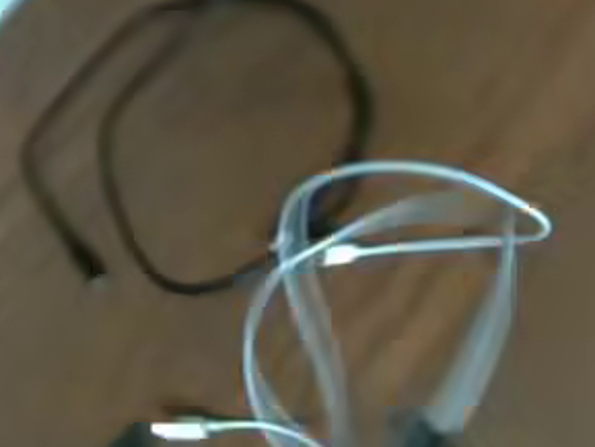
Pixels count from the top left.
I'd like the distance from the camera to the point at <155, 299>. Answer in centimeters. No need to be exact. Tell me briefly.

In camera coordinates, the point at <155, 299> has a depth of 39 cm.

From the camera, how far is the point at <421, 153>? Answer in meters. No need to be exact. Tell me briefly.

From the lens, the point at <421, 153> is about 0.38 m away.

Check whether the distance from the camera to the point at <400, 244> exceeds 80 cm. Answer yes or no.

no

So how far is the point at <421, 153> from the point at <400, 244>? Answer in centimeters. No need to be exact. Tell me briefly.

From the point at <421, 153> to the point at <400, 244> it is 5 cm.

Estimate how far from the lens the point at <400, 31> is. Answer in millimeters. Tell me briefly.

In camera coordinates, the point at <400, 31> has a depth of 407 mm.

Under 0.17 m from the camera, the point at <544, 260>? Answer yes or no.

no

